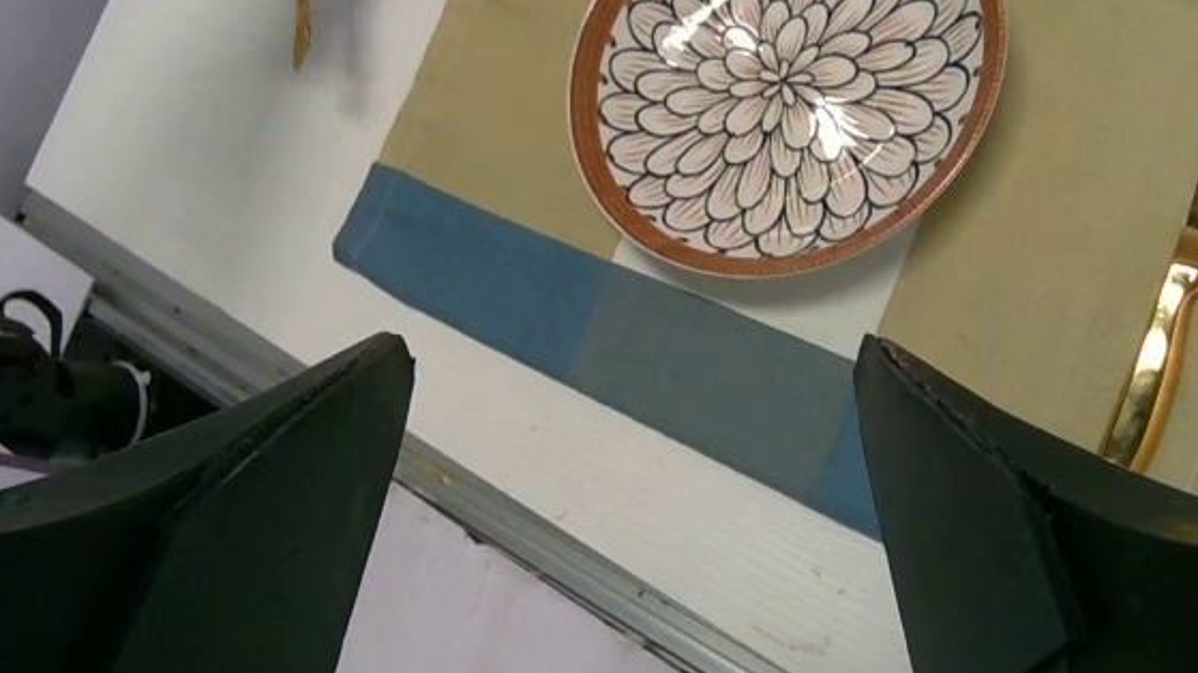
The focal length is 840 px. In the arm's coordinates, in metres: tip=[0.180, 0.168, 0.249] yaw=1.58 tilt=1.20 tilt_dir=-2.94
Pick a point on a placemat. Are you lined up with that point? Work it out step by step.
Placemat: pixel (1021, 286)
Going straight down, the gripper lands at: (891, 435)
Offset right in the image ~ 0.058 m
Offset up in the image ~ 0.059 m
Image right, in the arm's axes = (cos(yaw), sin(yaw)) = (cos(1.58), sin(1.58)) = (-0.009, 1.000)
Image up, in the arm's axes = (-sin(yaw), cos(yaw)) = (-1.000, -0.009)
Move = offset right * image right + offset up * image up = 0.058 * (-0.009, 1.000) + 0.059 * (-1.000, -0.009) = (-0.060, 0.057) m
Goal = tip + move = (0.180, 0.168) + (-0.060, 0.057) = (0.120, 0.225) m
Length of the move = sqrt((-0.060)**2 + 0.057**2) = 0.083 m
Lined up (within 0.02 m)? 0.083 >= 0.02, so no
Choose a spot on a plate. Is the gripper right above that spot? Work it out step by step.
Plate: pixel (787, 67)
Going straight down, the gripper lands at: (891, 435)
Offset right in the image ~ -0.036 m
Offset up in the image ~ 0.174 m
Image right, in the arm's axes = (cos(yaw), sin(yaw)) = (cos(1.58), sin(1.58)) = (-0.009, 1.000)
Image up, in the arm's axes = (-sin(yaw), cos(yaw)) = (-1.000, -0.009)
Move = offset right * image right + offset up * image up = -0.036 * (-0.009, 1.000) + 0.174 * (-1.000, -0.009) = (-0.174, -0.038) m
Goal = tip + move = (0.180, 0.168) + (-0.174, -0.038) = (0.006, 0.130) m
Length of the move = sqrt((-0.174)**2 + (-0.038)**2) = 0.178 m
Lined up (within 0.02 m)? 0.178 >= 0.02, so no
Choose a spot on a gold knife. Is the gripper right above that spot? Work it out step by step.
Gold knife: pixel (1196, 271)
Going straight down, the gripper lands at: (891, 435)
Offset right in the image ~ 0.121 m
Offset up in the image ~ 0.059 m
Image right, in the arm's axes = (cos(yaw), sin(yaw)) = (cos(1.58), sin(1.58)) = (-0.009, 1.000)
Image up, in the arm's axes = (-sin(yaw), cos(yaw)) = (-1.000, -0.009)
Move = offset right * image right + offset up * image up = 0.121 * (-0.009, 1.000) + 0.059 * (-1.000, -0.009) = (-0.060, 0.120) m
Goal = tip + move = (0.180, 0.168) + (-0.060, 0.120) = (0.120, 0.288) m
Length of the move = sqrt((-0.060)**2 + 0.120**2) = 0.134 m
Lined up (within 0.02 m)? 0.134 >= 0.02, so no
